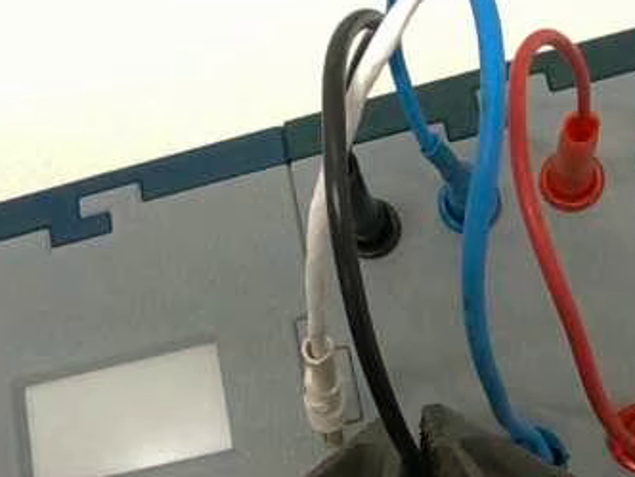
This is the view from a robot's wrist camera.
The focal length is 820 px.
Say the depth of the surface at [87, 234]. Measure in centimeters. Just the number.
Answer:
20.1
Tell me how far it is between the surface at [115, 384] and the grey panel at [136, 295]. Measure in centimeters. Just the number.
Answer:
2.1
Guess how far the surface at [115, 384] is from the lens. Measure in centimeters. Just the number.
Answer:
19.0
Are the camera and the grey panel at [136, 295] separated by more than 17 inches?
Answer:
No
